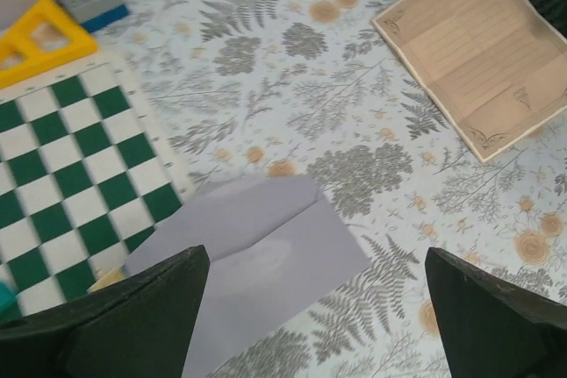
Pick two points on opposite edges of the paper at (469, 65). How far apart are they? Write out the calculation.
Actual span ≈ 18.7 cm
Opposite edges: (430, 97), (537, 13)
Span in the image = √((537 - 430)² + (97 - 13)²) = 136 px
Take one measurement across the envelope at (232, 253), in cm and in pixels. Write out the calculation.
Actual span ≈ 15.8 cm
Opposite edges: (194, 197), (280, 325)
Span in the image = √((280 - 194)² + (325 - 197)²) = 154 px
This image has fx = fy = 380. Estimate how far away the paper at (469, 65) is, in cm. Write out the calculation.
Distance from the camera = focal length × actual span / span in the image = 380 × 18.7 / 136 = 52.2 cm
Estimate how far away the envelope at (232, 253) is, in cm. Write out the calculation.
Distance from the camera = focal length × actual span / span in the image = 380 × 15.8 / 154 = 39.0 cm
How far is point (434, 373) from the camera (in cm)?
39.2
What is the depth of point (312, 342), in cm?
39.0
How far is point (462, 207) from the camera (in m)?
0.451
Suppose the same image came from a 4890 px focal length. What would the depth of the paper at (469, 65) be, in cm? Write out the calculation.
Distance from the camera = focal length × actual span / span in the image = 4890 × 18.7 / 136 = 672.4 cm
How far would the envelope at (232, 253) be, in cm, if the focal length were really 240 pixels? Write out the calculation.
Distance from the camera = focal length × actual span / span in the image = 240 × 15.8 / 154 = 24.6 cm
